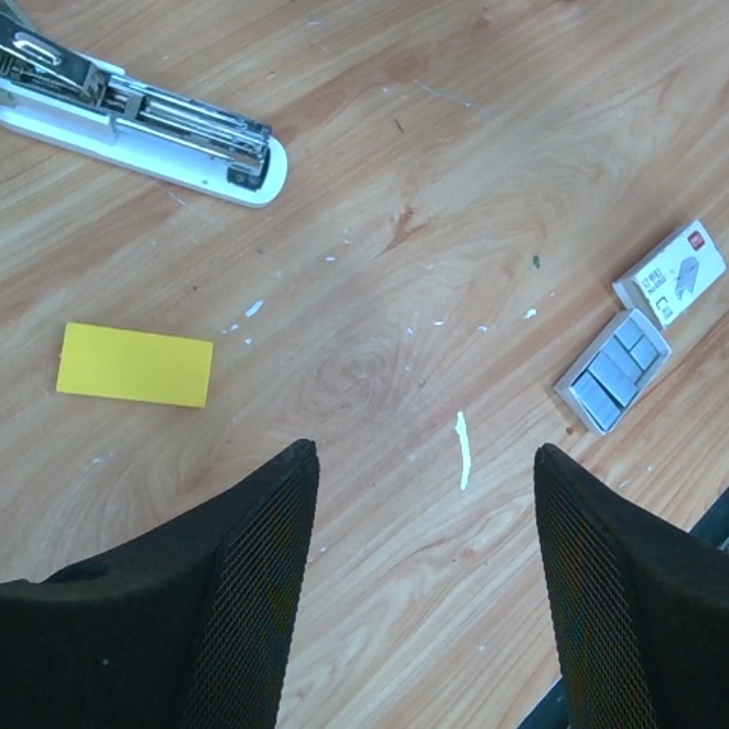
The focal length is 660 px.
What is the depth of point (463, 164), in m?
0.302
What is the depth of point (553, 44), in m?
0.327
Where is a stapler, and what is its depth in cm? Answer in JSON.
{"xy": [63, 97], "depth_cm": 21.6}
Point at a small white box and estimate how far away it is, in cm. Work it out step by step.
Position in the image: (681, 269)
Opposite edges: (653, 252), (693, 300)
Apparent size = √((693 − 653)² + (300 − 252)²) = 62 px
Actual size ≈ 3.1 cm
Depth = focal length × actual size ÷ apparent size = 660 × 3.1 ÷ 62 = 33.0 cm
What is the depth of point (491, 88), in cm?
31.1
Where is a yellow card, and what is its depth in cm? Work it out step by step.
Position in the image: (126, 365)
Opposite edges: (130, 398), (139, 332)
Apparent size = √((139 − 130)² + (398 − 332)²) = 67 px
Actual size ≈ 2.4 cm
Depth = focal length × actual size ÷ apparent size = 660 × 2.4 ÷ 67 = 23.6 cm
